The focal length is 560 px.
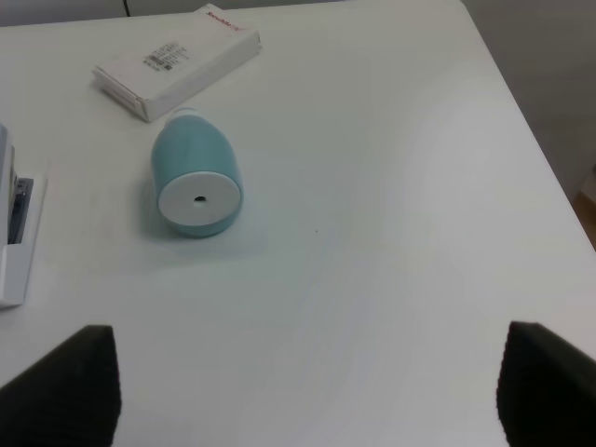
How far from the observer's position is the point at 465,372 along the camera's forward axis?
1.259 ft

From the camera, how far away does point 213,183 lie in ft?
1.291

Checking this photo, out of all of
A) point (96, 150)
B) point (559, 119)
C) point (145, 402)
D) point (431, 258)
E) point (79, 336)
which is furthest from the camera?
point (559, 119)

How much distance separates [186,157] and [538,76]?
675 mm

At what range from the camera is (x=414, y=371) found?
385 mm

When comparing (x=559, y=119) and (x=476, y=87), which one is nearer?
(x=476, y=87)

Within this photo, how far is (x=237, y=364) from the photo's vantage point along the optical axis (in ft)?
1.280

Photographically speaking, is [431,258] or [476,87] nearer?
[431,258]

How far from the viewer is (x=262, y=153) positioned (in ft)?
1.667

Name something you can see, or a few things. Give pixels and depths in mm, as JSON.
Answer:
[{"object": "pencil sharpener", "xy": [195, 178], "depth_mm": 384}]

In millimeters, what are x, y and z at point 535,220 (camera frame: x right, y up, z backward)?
(194, 6, -459)

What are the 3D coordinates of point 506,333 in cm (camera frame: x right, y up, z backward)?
(14.9, -7.5, -40.0)

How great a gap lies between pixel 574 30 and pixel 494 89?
337mm

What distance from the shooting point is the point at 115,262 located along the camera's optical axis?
441mm

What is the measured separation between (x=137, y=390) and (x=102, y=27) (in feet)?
1.391

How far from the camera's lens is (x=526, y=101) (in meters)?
0.904

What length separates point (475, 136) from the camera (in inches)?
20.34

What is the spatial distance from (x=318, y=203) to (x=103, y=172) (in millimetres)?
191
